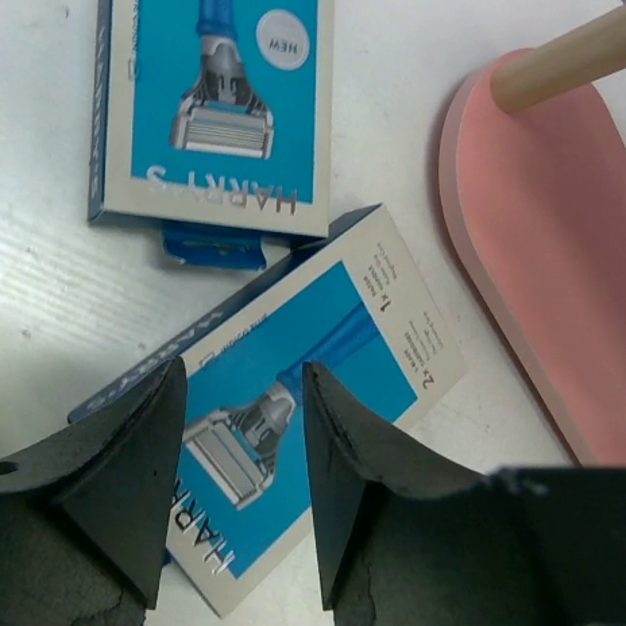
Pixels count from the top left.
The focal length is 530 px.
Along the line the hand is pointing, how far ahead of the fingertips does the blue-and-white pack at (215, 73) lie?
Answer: Around 15.0 cm.
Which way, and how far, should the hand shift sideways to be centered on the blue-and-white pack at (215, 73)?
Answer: Left: 1.9 cm.
